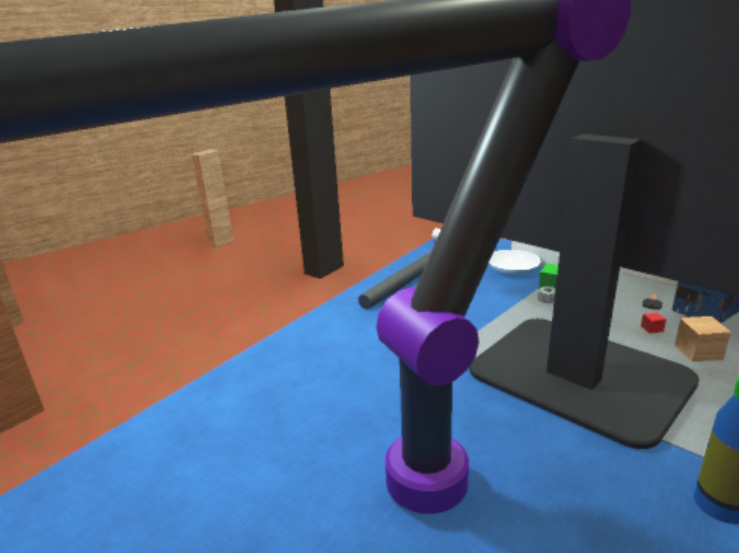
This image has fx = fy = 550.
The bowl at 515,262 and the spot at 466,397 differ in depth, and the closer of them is the spot at 466,397.
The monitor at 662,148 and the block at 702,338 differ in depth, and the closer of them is the monitor.
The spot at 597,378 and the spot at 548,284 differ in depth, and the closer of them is the spot at 597,378.
